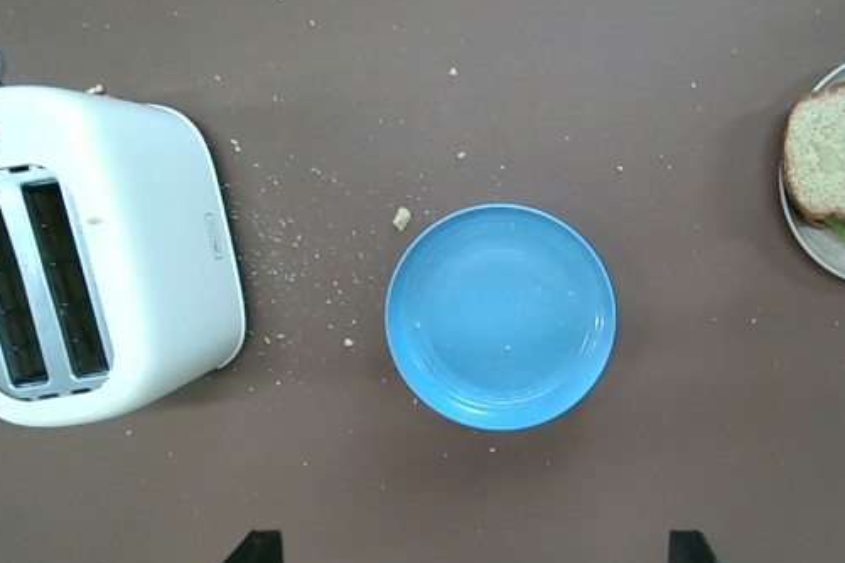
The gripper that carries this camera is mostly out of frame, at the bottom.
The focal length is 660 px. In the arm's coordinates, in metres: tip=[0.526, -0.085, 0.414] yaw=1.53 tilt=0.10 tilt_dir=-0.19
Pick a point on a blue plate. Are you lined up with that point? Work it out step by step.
Blue plate: at (501, 302)
Where the gripper would land: (515, 280)
Gap right in the image ~ -0.013 m
Gap up in the image ~ -0.021 m
Image right, in the arm's axes = (cos(yaw), sin(yaw)) = (cos(1.53), sin(1.53)) = (0.041, 0.999)
Image up, in the arm's axes = (-sin(yaw), cos(yaw)) = (-0.999, 0.041)
Move = gap right * image right + gap up * image up = -0.013 * (0.041, 0.999) + (-0.021) * (-0.999, 0.041) = (0.020, -0.014) m
New position = tip + move = (0.526, -0.085) + (0.020, -0.014) = (0.546, -0.099) m
Distance to move = sqrt(0.020**2 + (-0.014)**2) = 0.024 m
Lined up (within 0.02 m)? 0.024 >= 0.02, so no
